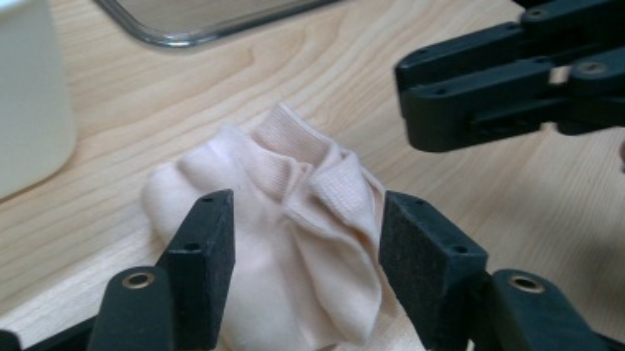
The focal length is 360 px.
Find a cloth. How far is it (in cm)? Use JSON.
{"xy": [287, 249], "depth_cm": 11.9}
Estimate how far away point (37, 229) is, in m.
0.139
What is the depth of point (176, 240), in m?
0.074
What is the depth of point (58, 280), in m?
0.131
